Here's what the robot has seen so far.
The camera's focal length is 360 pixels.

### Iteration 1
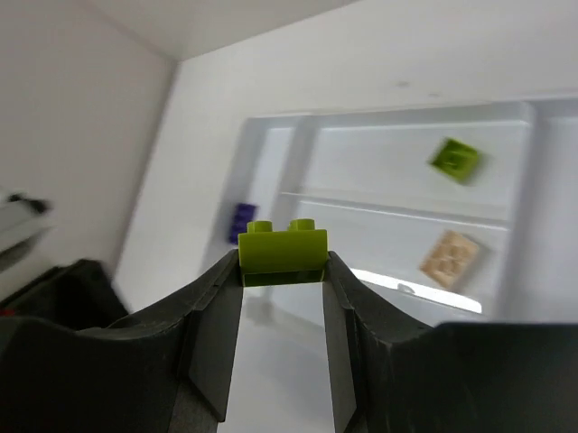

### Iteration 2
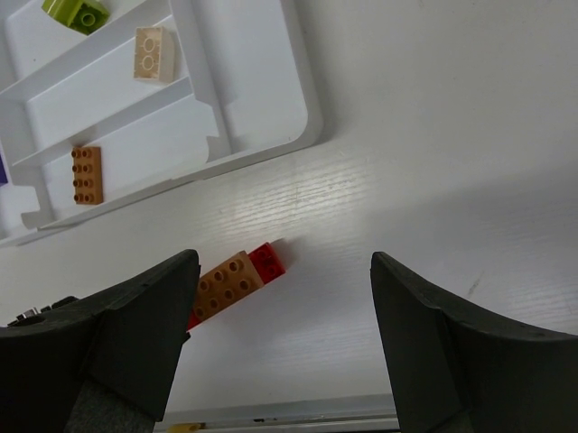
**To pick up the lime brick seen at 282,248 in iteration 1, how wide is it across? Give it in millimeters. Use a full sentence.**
Edge to edge, the lime brick seen at 282,248 in iteration 1 spans 20 mm.

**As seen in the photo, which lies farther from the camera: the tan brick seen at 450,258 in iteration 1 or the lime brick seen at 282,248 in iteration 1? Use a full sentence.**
Between the tan brick seen at 450,258 in iteration 1 and the lime brick seen at 282,248 in iteration 1, the greater distance from the camera belongs to the tan brick.

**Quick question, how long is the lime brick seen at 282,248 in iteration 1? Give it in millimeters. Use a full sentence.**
A ruler laid along the lime brick seen at 282,248 in iteration 1 would read about 31 mm.

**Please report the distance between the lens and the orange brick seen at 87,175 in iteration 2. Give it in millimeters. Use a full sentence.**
The range from the camera to the orange brick seen at 87,175 in iteration 2 is 386 mm.

